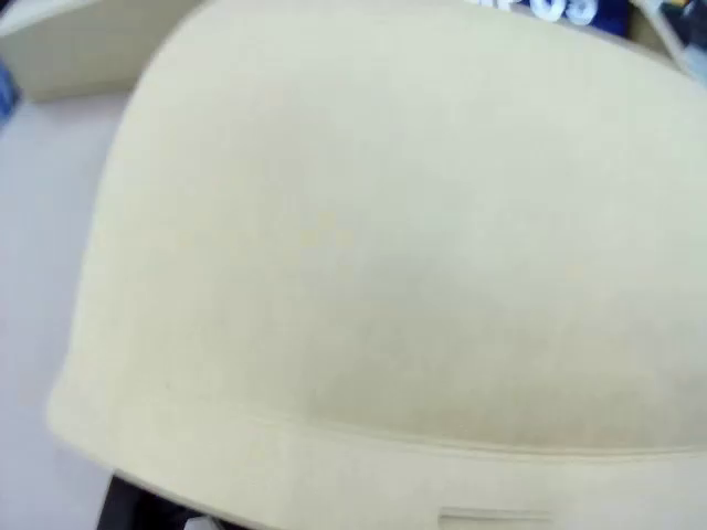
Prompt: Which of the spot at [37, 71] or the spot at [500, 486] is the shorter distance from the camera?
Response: The spot at [500, 486]

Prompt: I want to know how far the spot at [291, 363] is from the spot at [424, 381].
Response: 36 mm

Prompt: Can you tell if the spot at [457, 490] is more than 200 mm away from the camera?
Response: No

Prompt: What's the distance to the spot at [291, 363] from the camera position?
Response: 105 mm

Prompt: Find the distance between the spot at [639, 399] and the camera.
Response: 85 mm

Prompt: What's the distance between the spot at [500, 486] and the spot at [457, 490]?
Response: 11 mm

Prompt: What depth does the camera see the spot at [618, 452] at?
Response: 86 mm

